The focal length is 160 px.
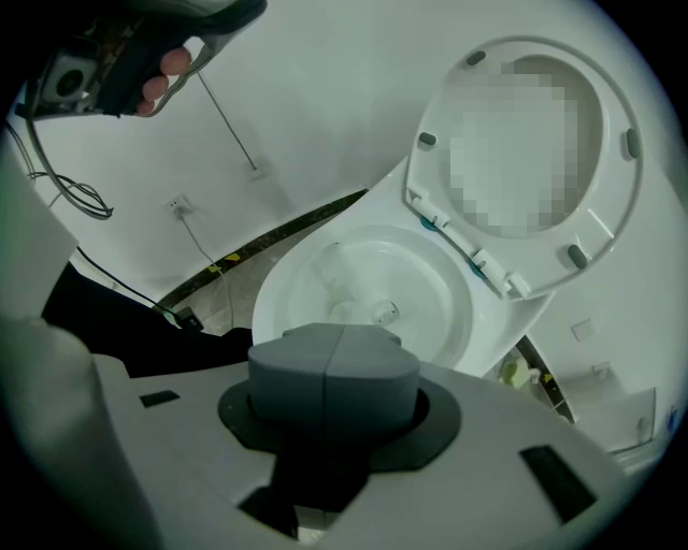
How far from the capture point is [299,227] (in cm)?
85.5

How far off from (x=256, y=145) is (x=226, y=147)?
0.110 metres

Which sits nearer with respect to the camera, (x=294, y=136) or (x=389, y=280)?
(x=389, y=280)

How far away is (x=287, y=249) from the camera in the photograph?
80.2 centimetres

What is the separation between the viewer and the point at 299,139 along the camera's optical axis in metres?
0.537

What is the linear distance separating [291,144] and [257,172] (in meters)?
0.179

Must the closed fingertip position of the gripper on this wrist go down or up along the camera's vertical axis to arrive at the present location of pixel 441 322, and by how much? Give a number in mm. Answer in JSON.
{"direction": "down", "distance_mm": 51}

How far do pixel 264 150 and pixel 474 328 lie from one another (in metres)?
0.811

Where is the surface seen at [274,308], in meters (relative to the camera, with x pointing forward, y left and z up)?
(0.239, 0.108, -0.056)

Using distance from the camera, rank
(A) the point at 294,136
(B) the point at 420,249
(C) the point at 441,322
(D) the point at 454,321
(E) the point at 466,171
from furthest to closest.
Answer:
(A) the point at 294,136 → (B) the point at 420,249 → (C) the point at 441,322 → (D) the point at 454,321 → (E) the point at 466,171

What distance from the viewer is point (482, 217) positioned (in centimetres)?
21.8

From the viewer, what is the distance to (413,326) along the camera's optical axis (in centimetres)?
38.0

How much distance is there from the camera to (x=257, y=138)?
1.458 feet

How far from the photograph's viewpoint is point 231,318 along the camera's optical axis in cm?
61.8

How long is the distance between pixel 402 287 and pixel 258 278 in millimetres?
637

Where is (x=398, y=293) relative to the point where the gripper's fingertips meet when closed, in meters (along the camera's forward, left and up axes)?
(0.329, -0.158, -0.004)

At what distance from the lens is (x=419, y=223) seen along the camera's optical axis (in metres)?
0.332

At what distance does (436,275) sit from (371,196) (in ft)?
0.766

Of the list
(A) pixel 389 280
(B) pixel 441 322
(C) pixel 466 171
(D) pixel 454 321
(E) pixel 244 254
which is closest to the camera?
(C) pixel 466 171

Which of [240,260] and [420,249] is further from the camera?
[240,260]

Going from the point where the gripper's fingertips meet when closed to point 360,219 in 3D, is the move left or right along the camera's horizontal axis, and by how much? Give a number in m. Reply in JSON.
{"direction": "right", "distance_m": 0.043}

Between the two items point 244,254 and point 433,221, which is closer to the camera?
point 433,221

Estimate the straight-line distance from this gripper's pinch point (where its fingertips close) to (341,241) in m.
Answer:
0.276

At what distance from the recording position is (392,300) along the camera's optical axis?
47.0cm

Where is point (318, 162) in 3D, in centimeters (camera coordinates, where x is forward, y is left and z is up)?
(66.4, 11.7, 51.5)

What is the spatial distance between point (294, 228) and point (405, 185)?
0.654 m

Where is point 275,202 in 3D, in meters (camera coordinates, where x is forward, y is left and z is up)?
(0.679, 0.314, 0.326)
